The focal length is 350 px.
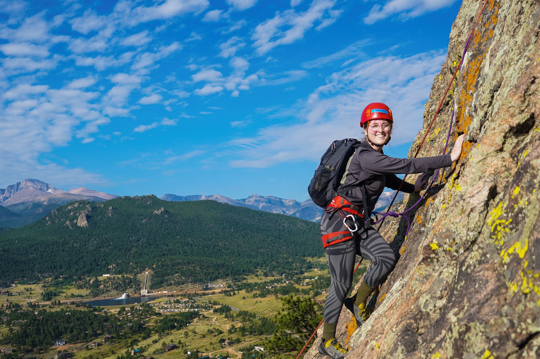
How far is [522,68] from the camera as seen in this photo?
5.29 metres

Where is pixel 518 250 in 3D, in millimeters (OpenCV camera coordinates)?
(2476, 723, 3915)

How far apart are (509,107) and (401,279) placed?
9.79 feet

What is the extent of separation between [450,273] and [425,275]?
0.45m

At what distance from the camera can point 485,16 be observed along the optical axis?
24.1ft

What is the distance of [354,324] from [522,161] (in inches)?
187

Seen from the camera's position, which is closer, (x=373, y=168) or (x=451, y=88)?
(x=373, y=168)

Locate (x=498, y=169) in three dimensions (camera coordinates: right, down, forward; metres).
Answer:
(2.92, -0.12, 5.01)

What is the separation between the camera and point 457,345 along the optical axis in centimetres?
409

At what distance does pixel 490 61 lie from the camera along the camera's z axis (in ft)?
20.9

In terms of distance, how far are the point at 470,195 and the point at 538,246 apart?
1.56 meters

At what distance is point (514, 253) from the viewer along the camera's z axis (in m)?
3.95

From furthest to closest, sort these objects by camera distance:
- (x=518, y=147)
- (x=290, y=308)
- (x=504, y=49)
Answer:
(x=290, y=308) → (x=504, y=49) → (x=518, y=147)

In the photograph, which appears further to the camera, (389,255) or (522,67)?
(389,255)

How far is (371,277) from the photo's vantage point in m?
6.70

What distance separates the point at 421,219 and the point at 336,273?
186 cm

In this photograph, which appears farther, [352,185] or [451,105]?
[451,105]

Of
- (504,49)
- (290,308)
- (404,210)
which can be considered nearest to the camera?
(504,49)

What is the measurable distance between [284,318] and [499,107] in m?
18.1

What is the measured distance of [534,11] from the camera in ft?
17.9

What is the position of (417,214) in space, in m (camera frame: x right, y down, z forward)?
(2.81, 0.69, 7.28)

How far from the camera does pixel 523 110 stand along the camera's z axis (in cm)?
491

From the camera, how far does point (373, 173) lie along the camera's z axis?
6.25 meters
